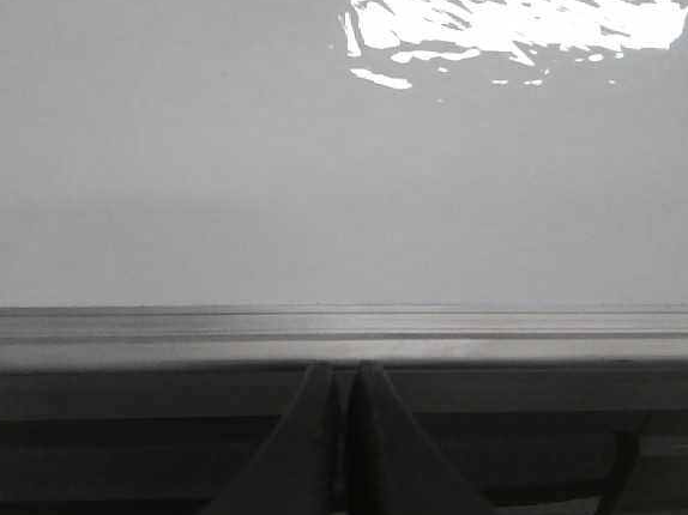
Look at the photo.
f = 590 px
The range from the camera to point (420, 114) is 20 cm.
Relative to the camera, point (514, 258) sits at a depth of 20 cm.
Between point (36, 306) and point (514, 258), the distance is 15 cm.
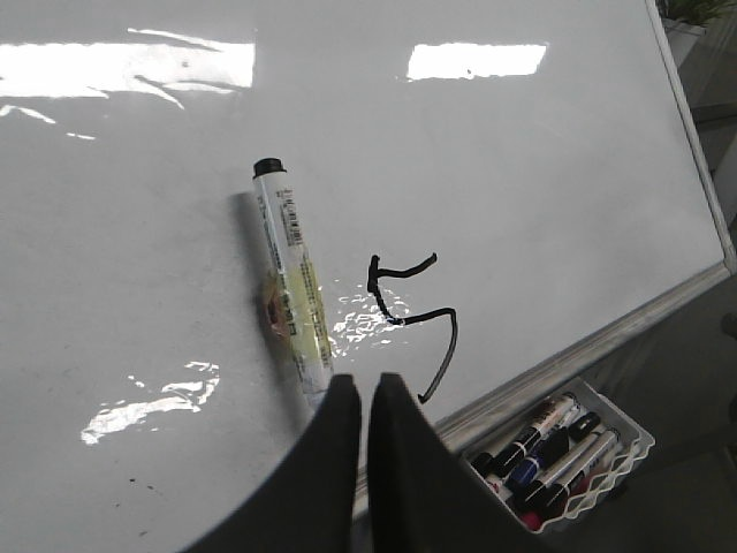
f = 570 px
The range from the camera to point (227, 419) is 25 cm.
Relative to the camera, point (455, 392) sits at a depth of 33 cm.
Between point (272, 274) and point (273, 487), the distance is 20 cm.
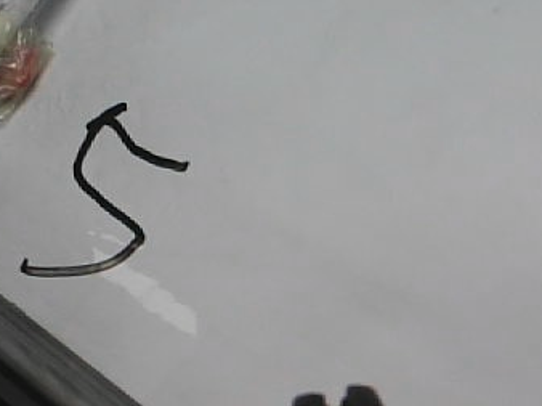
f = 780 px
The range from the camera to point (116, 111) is 36 cm.
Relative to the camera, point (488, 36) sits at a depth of 31 cm.
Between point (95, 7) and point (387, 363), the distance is 22 cm.
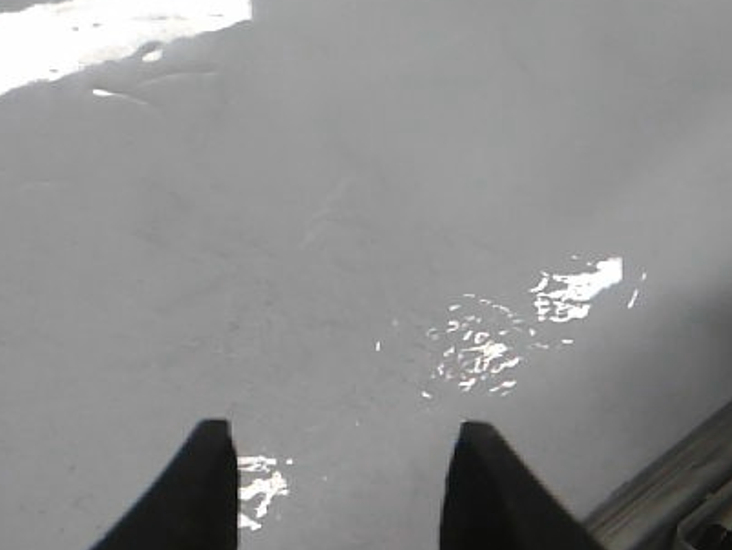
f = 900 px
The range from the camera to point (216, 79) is 30 cm.
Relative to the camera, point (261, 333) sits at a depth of 29 cm.
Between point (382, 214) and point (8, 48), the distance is 13 cm.
